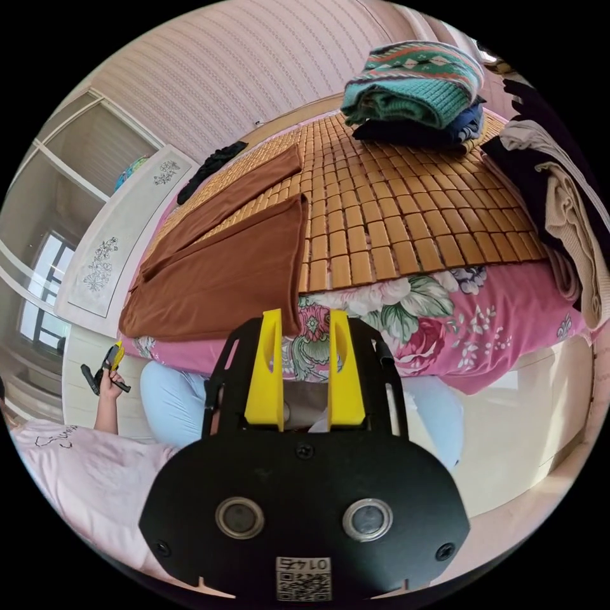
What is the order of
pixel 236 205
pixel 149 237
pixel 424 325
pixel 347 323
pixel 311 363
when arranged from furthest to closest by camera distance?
pixel 149 237
pixel 236 205
pixel 311 363
pixel 424 325
pixel 347 323

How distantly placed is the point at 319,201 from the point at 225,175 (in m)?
0.67

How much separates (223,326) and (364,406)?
215 millimetres

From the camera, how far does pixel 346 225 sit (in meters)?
0.20

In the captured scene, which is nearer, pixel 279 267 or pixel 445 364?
pixel 445 364

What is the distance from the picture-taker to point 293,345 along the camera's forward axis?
189 mm

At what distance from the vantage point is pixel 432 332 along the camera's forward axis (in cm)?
13.1

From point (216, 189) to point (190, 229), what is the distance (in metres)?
0.22

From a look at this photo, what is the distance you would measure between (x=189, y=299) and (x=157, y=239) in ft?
3.09

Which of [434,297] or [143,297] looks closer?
[434,297]

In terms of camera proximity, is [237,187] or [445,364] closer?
[445,364]

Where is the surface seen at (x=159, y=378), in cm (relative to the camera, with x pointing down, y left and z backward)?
(18.3, 38.6, -36.9)

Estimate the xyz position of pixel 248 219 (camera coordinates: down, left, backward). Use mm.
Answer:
(-163, 97, -288)

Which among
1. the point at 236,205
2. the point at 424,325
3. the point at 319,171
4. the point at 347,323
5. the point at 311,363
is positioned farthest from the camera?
the point at 236,205

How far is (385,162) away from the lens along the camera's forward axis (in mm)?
207

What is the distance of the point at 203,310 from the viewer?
26.6 cm

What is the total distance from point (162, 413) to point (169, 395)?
52 millimetres

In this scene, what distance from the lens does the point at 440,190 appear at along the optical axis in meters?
0.15

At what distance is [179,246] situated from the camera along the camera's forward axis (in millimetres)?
451

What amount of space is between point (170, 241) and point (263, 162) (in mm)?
459

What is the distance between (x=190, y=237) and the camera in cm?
43.6

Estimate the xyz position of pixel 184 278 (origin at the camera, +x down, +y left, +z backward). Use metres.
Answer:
(-0.070, 0.261, -0.340)

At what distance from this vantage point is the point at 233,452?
42 millimetres
